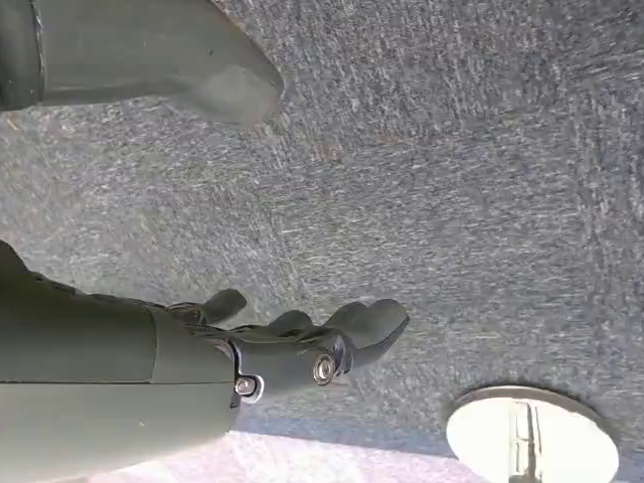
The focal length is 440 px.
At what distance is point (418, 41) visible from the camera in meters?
0.597

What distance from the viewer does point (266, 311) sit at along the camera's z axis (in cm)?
100.5

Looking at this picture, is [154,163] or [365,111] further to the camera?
[154,163]

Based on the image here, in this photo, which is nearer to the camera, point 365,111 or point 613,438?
point 365,111

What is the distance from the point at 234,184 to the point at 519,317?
0.570m

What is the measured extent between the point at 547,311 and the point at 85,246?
1.069 m

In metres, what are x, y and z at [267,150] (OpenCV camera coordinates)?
(-0.098, -0.160, 0.763)

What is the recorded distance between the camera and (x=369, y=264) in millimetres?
832

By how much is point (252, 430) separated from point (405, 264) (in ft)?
2.774

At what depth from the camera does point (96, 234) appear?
41.80 inches

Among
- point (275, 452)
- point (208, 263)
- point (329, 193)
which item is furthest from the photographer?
point (275, 452)

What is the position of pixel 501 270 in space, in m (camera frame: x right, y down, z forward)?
(0.298, 0.048, 0.751)

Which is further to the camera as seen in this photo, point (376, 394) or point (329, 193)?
point (376, 394)

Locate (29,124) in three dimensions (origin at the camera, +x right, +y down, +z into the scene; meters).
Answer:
(-0.656, -0.264, 0.922)

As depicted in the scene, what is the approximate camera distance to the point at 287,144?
0.744 meters

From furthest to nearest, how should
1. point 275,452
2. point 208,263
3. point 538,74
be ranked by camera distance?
1. point 275,452
2. point 208,263
3. point 538,74

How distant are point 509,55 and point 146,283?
94.2 cm

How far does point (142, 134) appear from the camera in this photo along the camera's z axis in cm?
83.4

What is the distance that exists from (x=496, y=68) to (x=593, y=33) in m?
0.106

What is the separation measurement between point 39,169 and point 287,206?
64.8 cm

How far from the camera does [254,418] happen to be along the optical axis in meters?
1.292

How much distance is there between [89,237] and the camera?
107.7 centimetres

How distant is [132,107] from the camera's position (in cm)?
80.5
